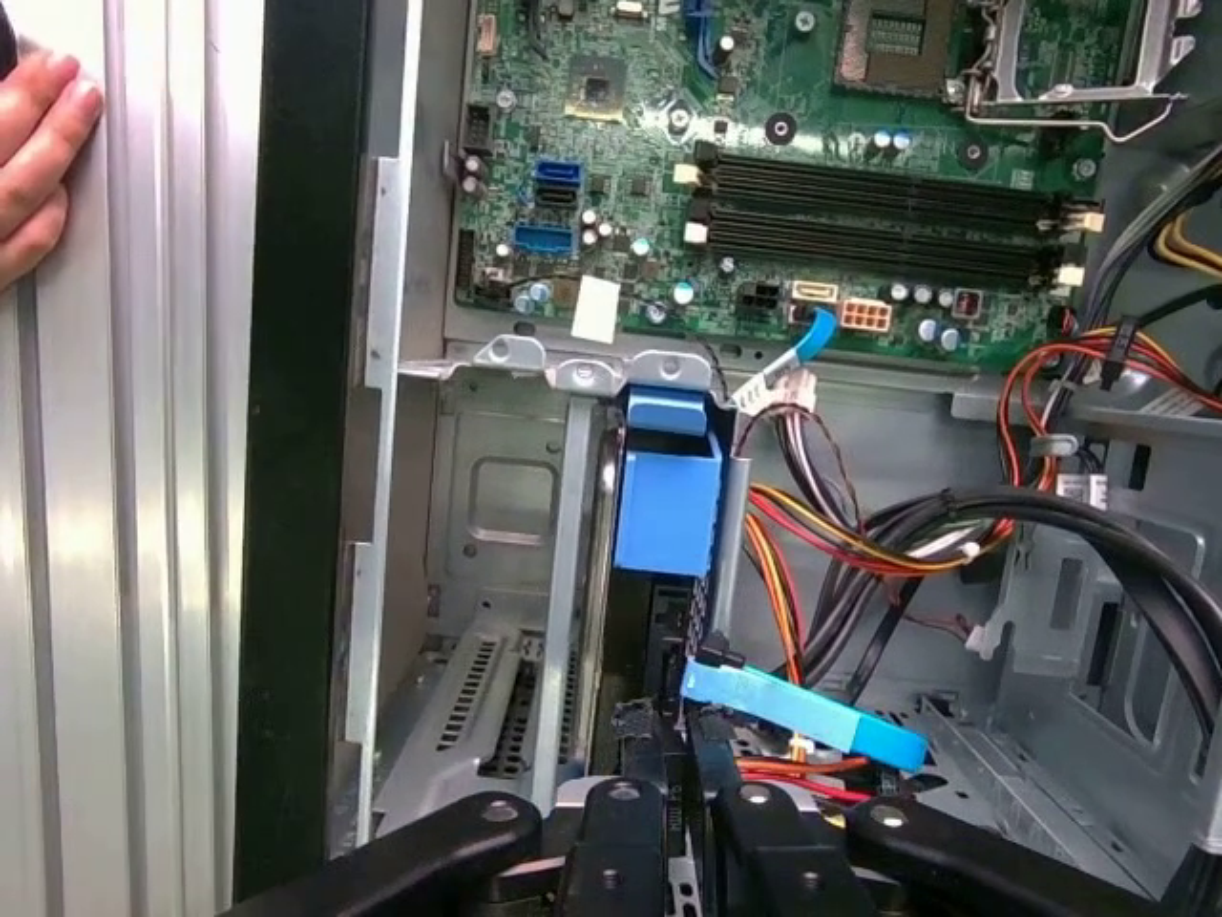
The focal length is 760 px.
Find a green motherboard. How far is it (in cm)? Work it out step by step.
Pixel: (757, 163)
Endpoints: (461, 138), (1092, 196)
Apparent size = sqrt((1092 - 461)**2 + (196 - 138)**2) = 634 px
Real size ~ 24.8 cm
Depth = focal length * real size / apparent size = 760 * 24.8 / 634 = 29.7 cm
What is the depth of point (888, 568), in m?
0.263
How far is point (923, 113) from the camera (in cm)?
29.1
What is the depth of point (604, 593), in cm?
17.6
